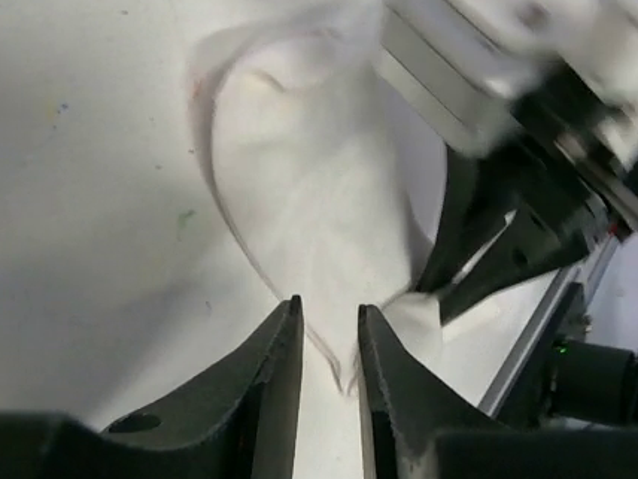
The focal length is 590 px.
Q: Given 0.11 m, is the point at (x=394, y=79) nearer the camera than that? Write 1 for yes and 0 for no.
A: 0
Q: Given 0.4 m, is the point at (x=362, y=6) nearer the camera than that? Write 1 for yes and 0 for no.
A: 1
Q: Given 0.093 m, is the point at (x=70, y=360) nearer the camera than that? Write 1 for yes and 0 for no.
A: 0
